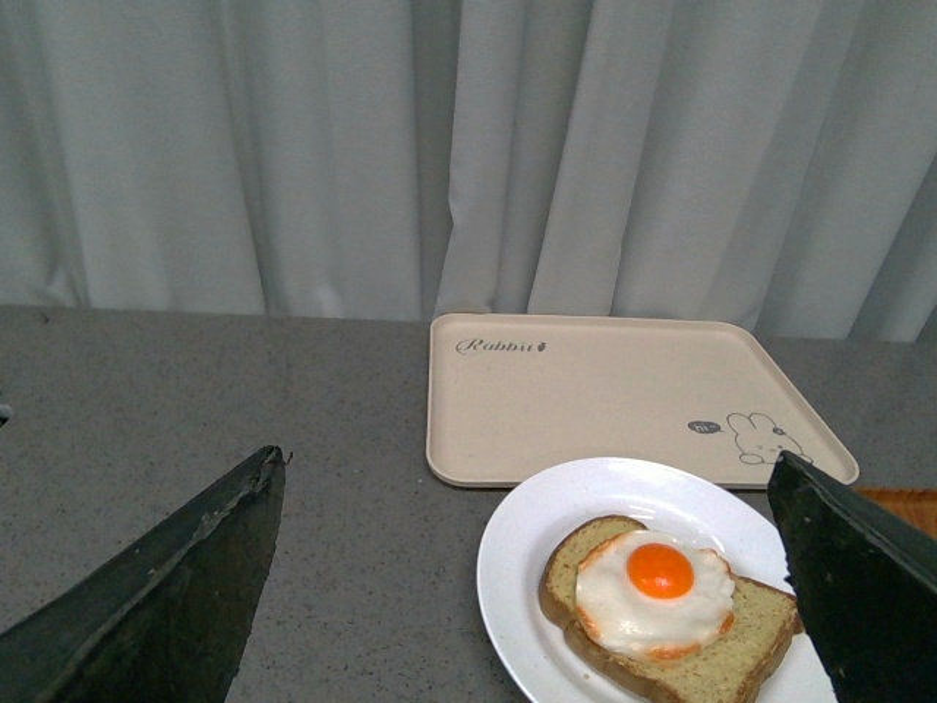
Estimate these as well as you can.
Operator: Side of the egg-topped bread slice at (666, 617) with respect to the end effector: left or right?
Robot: right
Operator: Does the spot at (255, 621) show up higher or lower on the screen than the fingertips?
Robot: lower
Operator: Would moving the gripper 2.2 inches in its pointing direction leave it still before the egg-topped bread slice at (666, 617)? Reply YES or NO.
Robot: YES
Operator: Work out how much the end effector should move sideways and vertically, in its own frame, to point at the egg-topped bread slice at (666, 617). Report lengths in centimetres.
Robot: right: 10.6 centimetres, then down: 22.6 centimetres
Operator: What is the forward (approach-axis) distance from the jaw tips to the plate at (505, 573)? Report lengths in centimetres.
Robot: 17.9 centimetres
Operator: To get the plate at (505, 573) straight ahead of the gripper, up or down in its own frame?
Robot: down
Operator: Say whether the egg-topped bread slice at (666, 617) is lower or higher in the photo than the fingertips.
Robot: lower
